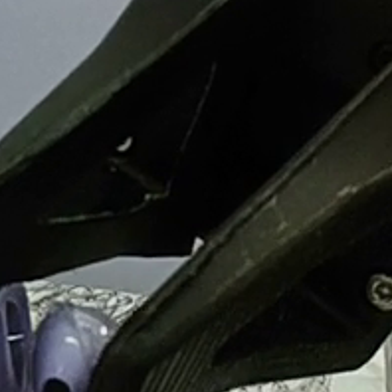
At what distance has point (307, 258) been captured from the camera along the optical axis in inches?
3.18

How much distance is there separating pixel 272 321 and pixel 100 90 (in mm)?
49

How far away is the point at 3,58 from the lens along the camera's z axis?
820 mm

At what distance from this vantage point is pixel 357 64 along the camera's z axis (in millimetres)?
119

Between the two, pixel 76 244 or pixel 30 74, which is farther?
pixel 30 74

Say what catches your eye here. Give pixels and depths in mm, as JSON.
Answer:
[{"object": "lilac earbud", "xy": [66, 357], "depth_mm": 82}]

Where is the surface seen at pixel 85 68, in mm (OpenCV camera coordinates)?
(-15, -18, 93)

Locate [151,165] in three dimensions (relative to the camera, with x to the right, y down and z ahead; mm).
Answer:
(-9, -6, 130)

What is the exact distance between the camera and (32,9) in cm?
79.0

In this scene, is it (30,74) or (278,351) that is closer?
(278,351)

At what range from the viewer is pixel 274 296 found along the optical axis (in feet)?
0.263

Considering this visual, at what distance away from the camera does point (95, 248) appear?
11.4 centimetres

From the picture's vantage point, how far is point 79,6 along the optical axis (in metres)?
0.777

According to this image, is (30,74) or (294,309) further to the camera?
(30,74)

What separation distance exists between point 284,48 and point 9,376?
0.080 m

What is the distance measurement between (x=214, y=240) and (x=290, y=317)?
45 millimetres

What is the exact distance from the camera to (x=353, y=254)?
0.118m
